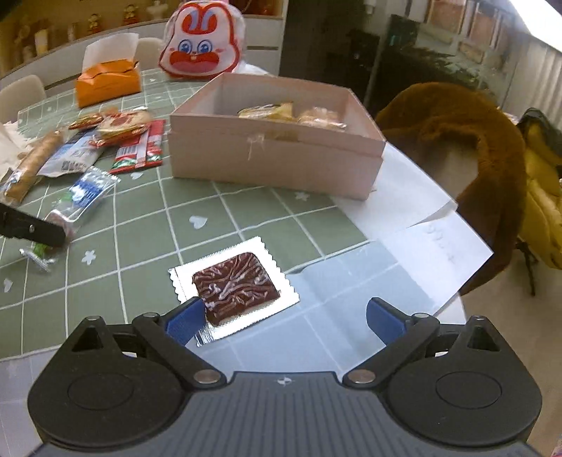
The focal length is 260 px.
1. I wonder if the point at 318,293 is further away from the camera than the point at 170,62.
Nope.
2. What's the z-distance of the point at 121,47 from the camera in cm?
38.2 cm.
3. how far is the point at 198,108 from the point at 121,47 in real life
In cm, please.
39.9 cm.
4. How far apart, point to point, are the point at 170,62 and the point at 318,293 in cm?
61.5 cm.
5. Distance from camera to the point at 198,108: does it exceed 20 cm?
Yep.
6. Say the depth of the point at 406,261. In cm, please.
20.9 cm.
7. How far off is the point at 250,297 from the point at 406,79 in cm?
223.6 cm.
